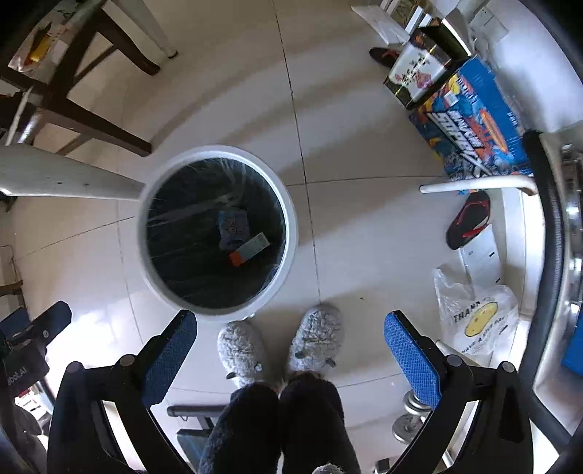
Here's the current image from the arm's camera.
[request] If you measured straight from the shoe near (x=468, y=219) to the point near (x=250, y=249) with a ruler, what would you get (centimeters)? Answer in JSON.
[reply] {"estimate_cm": 63.7}
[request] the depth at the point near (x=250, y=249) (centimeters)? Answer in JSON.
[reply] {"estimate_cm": 46.1}
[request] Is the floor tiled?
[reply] Yes, with light-colored tiles.
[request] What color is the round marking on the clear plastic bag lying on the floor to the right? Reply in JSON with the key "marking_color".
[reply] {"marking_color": "yellow"}
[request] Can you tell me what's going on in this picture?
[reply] Seen from above, someone in dark trousers and fuzzy grey footwear stands on a tiled floor by a round white bin with a couple of small items in it, with furniture legs, boxes and bags around the edges and dark gripper parts in the foreground.
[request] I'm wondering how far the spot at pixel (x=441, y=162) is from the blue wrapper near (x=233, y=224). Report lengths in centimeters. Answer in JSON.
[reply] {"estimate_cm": 61.3}
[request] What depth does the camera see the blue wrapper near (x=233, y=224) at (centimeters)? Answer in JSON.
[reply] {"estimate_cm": 47.9}
